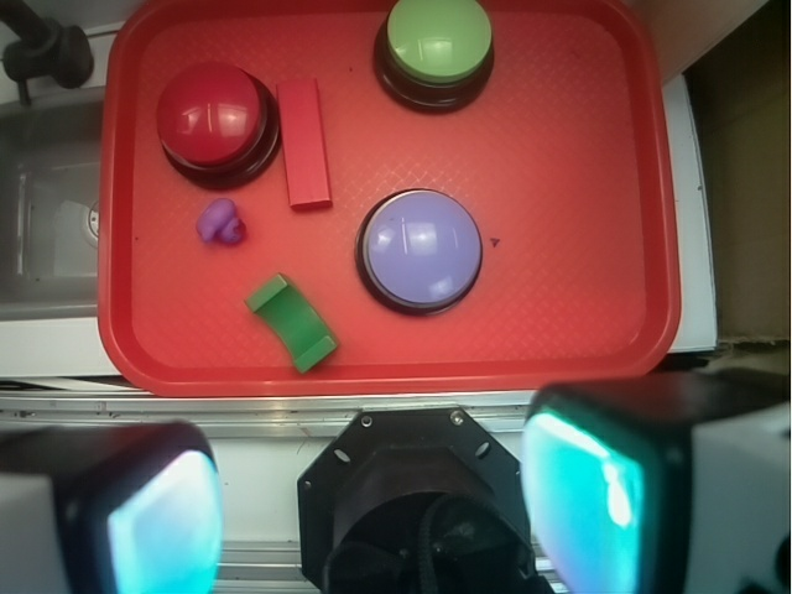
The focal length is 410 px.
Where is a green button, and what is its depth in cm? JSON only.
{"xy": [433, 47], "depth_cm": 26.7}
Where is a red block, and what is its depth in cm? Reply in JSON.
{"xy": [306, 145], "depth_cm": 28.4}
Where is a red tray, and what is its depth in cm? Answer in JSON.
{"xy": [582, 248], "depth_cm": 29.7}
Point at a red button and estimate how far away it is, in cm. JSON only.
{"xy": [213, 118], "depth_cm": 26.0}
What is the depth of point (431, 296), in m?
0.273
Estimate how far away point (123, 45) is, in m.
0.286
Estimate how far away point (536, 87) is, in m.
0.300
